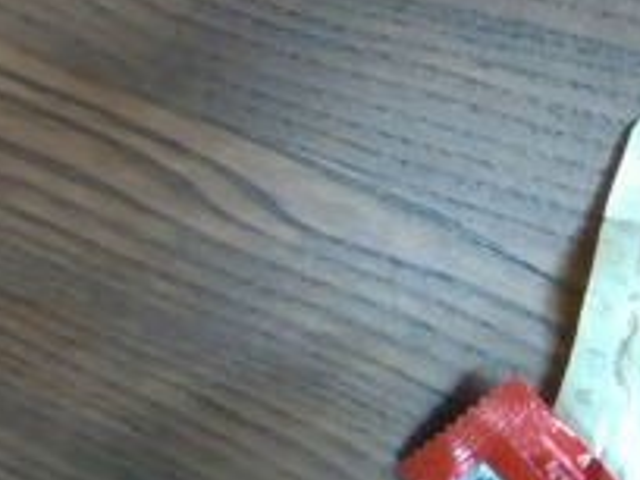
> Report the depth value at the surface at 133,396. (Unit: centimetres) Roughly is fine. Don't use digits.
Twenty-two centimetres.
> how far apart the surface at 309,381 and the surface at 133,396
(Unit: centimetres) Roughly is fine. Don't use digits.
Four centimetres.
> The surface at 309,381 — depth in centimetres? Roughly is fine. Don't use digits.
Twenty-two centimetres.
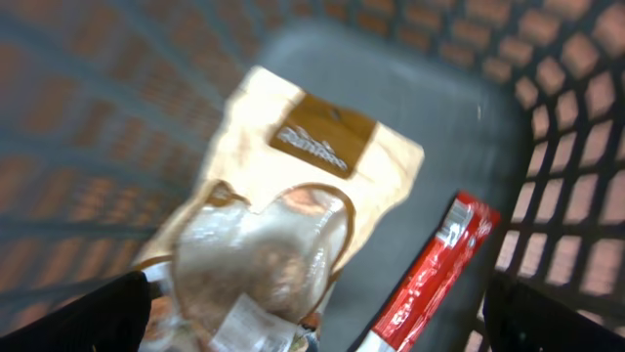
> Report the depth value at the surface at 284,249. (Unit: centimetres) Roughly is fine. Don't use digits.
Twenty-three centimetres.
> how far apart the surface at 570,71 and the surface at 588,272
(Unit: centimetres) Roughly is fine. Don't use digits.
Twelve centimetres.
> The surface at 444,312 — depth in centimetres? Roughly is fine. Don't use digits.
Twenty-four centimetres.
